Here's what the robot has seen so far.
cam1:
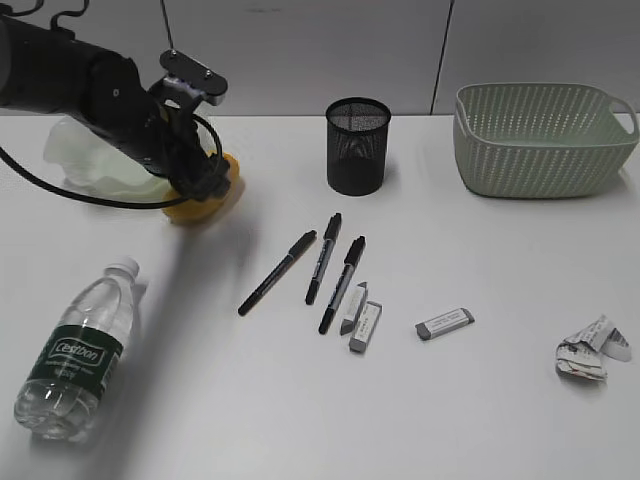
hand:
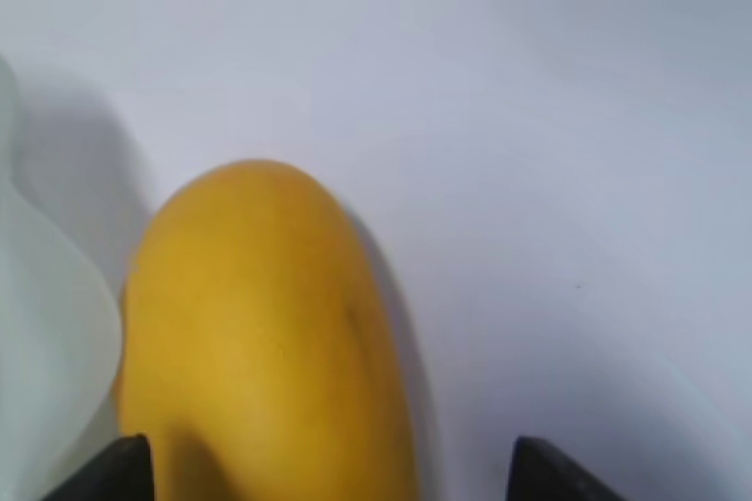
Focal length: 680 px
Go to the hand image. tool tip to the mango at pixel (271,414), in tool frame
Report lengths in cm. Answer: 1.0 cm to the left, then 0.7 cm up, then 1.2 cm forward
